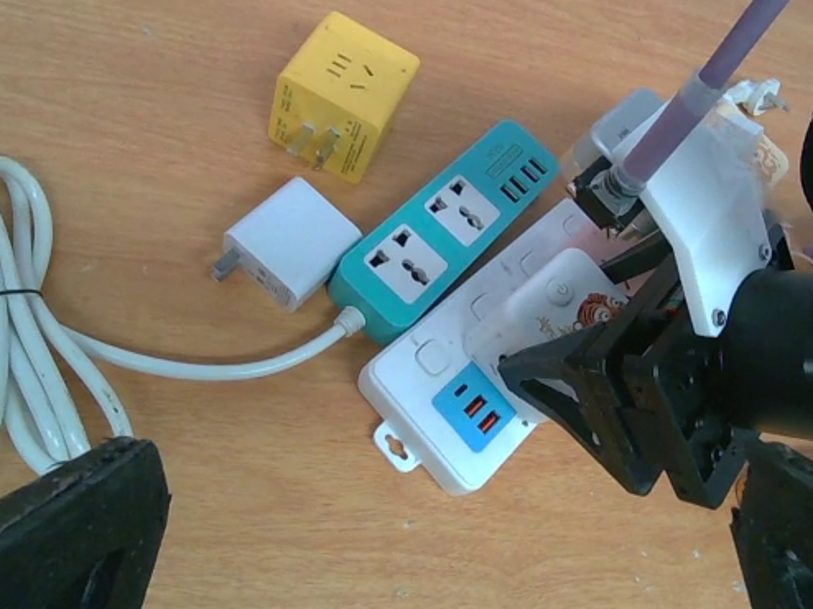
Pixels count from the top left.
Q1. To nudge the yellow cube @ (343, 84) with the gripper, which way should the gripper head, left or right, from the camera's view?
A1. Left.

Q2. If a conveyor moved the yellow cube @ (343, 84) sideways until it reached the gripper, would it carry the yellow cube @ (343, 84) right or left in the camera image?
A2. Right.

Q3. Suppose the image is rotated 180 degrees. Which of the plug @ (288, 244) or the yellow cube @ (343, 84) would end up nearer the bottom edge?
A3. The yellow cube.

